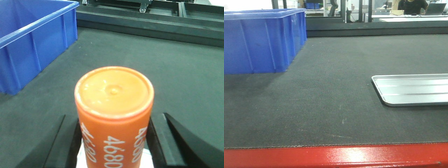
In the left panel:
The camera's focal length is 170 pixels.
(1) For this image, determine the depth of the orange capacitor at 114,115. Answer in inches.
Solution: ~3.1 in.
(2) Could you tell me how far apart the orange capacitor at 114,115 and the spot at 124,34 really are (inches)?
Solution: ~34.2 in.
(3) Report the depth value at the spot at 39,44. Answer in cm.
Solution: ~56.5 cm.
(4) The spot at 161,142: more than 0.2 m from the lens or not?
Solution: No.
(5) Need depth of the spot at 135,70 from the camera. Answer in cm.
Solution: ~60.5 cm.
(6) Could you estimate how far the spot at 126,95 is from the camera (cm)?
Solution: ~9.0 cm.
